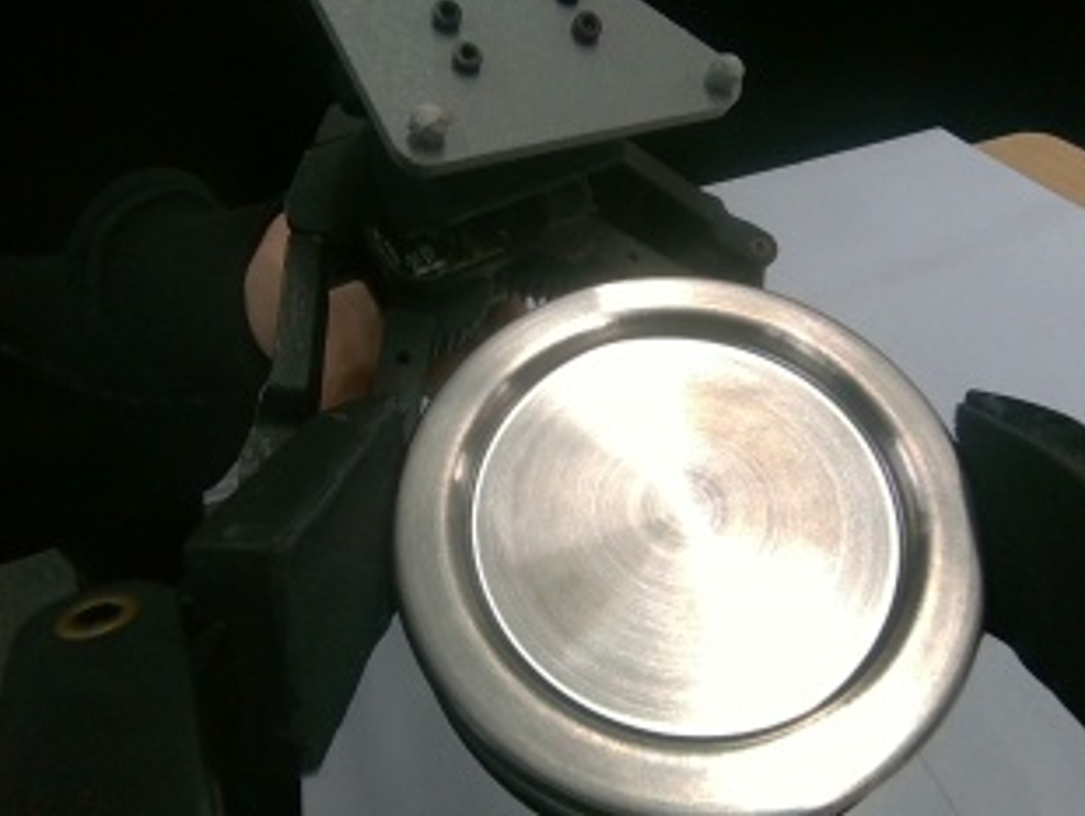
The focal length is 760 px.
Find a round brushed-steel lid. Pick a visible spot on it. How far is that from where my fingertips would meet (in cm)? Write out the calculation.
Where the fingertips would meet: at (671, 439), depth ≈ 11.2 cm
Round brushed-steel lid: at (687, 565), depth ≈ 7.6 cm
Ahead = object depth − fingertip depth = 7.6 − 11.2 = -3.6 cm
Right of the fingertips ≈ -0.1 cm
Down from the fingertips ≈ 1.1 cm
Distance = √(ahead² + right² + down²) = √((-3.6)² + (-0.1)² + 1.1²) = 3.8 cm
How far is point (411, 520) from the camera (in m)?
0.08
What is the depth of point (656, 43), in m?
0.12
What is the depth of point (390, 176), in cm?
14.4
